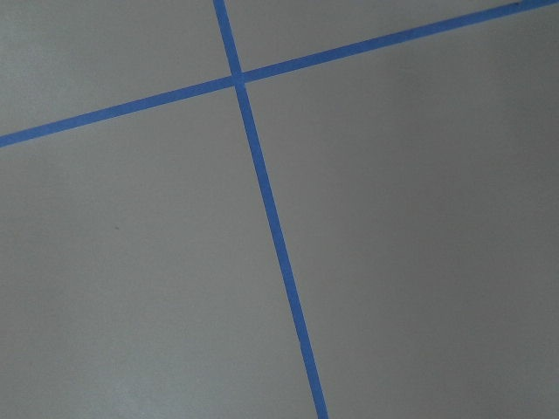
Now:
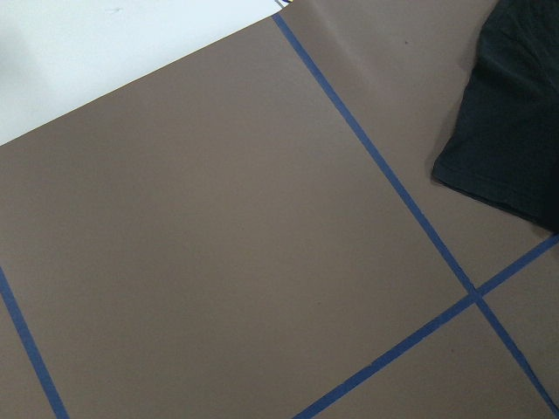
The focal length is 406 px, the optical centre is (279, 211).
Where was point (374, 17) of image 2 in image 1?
out of view
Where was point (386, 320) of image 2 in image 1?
out of view
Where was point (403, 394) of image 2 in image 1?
[541, 45]
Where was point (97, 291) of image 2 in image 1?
out of view
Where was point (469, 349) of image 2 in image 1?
out of view
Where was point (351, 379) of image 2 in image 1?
[495, 12]
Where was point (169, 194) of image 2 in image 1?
out of view
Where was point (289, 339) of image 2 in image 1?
out of view
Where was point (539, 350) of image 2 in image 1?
out of view
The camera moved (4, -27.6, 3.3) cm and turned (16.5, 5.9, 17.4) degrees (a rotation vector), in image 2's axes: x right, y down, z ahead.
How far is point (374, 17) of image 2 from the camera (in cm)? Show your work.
Same point in image 1: out of view, so can't triangulate
Estimated depth: about 50.6 cm
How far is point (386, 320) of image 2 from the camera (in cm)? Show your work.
Same point in image 1: out of view, so can't triangulate
Estimated depth: about 41.3 cm
